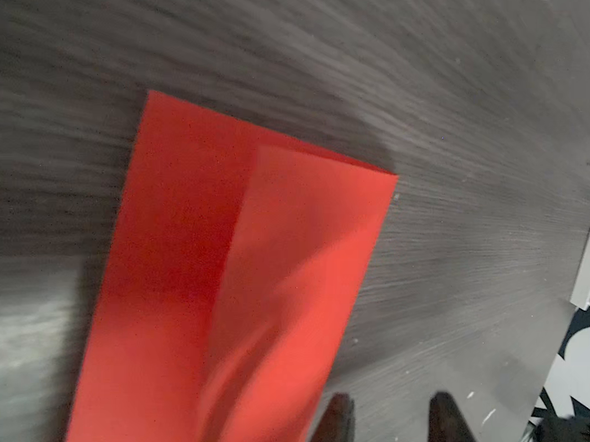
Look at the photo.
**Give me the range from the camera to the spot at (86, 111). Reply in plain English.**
Judging by eye, the spot at (86, 111) is 92 millimeters from the camera.

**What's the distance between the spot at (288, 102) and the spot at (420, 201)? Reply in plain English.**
A straight line from the spot at (288, 102) to the spot at (420, 201) would be 89 millimeters long.

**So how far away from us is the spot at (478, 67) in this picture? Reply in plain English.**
In this image, the depth of the spot at (478, 67) is roughly 160 millimeters.

